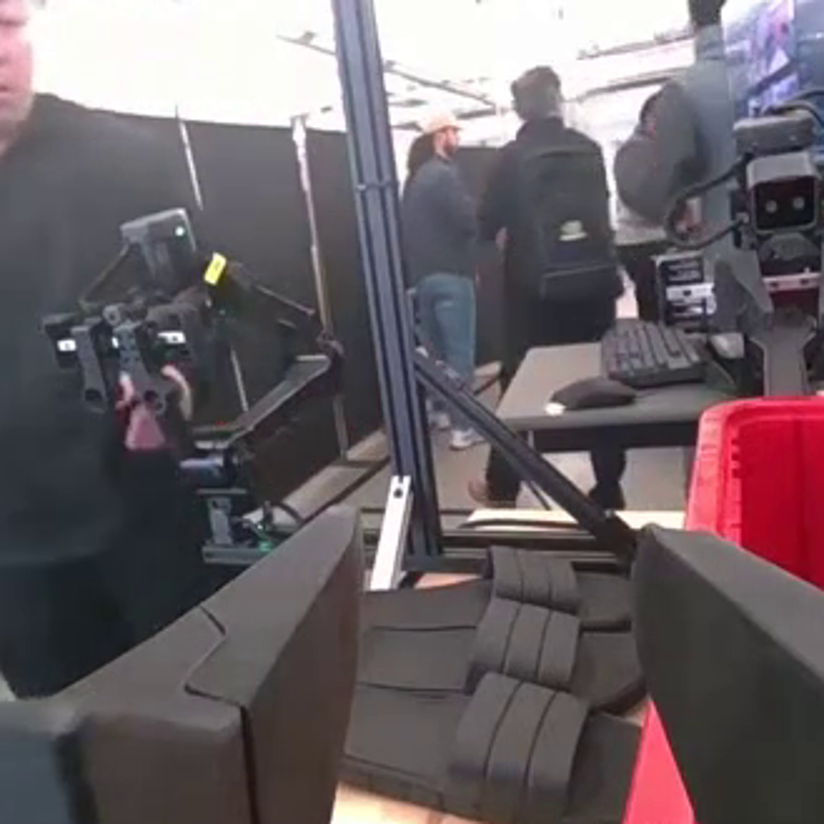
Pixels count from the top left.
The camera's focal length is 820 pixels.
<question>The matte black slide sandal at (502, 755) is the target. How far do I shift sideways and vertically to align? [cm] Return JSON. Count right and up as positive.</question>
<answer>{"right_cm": 3.9, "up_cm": -30.8}</answer>
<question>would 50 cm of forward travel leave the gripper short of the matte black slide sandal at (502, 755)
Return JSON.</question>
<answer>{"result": false}</answer>
